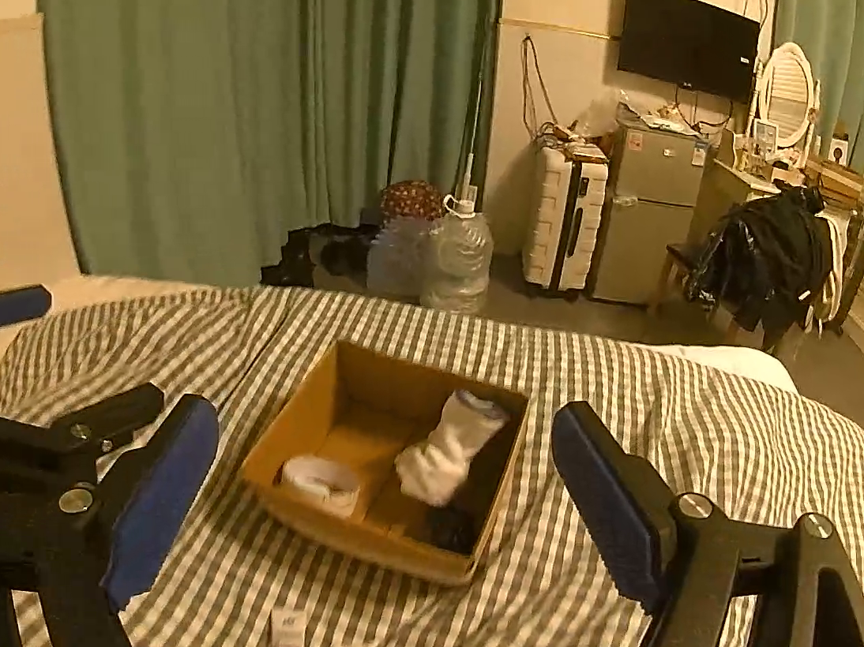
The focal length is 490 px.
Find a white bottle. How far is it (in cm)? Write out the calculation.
Position in the image: (459, 258)
Edge pixels: (430, 242), (491, 252)
Span in the image = sqrt((491 - 430)**2 + (252 - 242)**2) = 62 px
Physical span ~ 24.2 cm
Depth = focal length * physical span / span in the image = 490 * 24.2 / 62 = 191.3 cm
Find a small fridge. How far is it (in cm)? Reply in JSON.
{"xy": [656, 166], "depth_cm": 174.5}
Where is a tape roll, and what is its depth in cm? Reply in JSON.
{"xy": [328, 483], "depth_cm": 48.4}
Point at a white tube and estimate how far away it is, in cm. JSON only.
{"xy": [288, 622], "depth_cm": 35.5}
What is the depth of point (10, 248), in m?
0.70
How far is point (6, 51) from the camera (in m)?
0.60
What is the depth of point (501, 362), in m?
0.63
